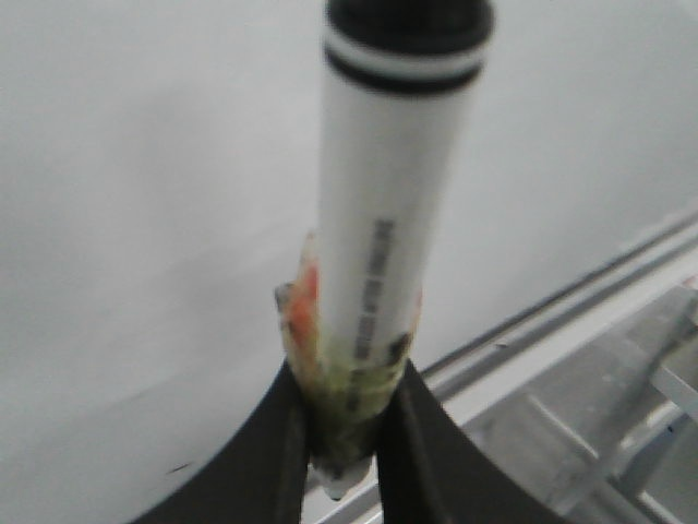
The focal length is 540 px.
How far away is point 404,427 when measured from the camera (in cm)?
8.5

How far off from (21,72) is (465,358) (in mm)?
179

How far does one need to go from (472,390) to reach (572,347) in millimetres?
60

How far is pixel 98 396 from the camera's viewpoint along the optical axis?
0.397ft

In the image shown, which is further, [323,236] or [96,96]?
[96,96]

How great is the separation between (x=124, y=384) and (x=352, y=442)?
5.9 cm

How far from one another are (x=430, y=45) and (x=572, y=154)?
14.4 cm

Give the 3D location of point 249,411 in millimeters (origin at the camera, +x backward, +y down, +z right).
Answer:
(-156, 49, -29)

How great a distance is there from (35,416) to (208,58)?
0.08 meters

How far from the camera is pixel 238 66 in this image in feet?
0.31

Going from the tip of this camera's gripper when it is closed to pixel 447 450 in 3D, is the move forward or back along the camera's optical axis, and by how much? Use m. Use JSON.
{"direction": "back", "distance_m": 0.038}

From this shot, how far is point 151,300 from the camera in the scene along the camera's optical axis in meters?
0.11

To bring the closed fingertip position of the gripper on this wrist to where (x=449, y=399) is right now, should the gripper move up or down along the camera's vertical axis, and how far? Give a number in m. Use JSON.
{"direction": "down", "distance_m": 0.041}

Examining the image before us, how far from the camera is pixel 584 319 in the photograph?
0.29 m

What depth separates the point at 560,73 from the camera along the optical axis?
0.14 meters

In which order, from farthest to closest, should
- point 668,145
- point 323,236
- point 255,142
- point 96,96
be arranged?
1. point 668,145
2. point 255,142
3. point 96,96
4. point 323,236

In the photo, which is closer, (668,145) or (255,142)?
(255,142)

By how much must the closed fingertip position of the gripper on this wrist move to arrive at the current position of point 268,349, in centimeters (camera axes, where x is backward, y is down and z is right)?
(-2.9, -0.4, -2.1)

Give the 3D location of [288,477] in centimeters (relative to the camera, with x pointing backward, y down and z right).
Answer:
(-7.0, 3.1, -0.8)

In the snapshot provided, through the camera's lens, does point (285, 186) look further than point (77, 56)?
Yes

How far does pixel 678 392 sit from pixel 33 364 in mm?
496

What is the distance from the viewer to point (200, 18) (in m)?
0.09

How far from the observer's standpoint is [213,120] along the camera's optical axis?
3.83 inches

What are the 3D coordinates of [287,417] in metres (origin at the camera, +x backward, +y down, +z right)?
(-0.085, 0.028, -0.010)

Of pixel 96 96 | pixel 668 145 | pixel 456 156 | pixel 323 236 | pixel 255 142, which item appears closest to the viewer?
pixel 323 236

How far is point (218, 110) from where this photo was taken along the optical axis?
0.10 m

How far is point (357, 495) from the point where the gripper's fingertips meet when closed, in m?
0.13
